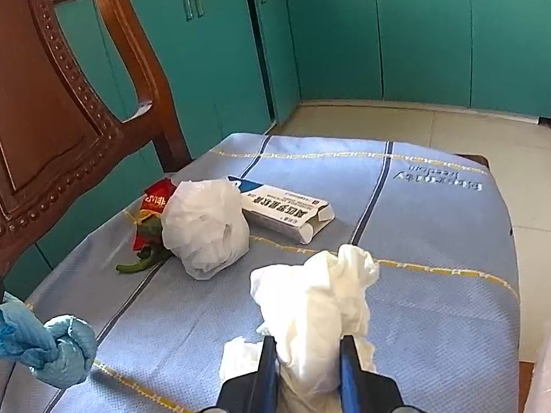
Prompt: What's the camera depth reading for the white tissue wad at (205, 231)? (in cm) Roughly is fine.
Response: 27

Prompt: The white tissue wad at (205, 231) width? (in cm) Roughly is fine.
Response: 7

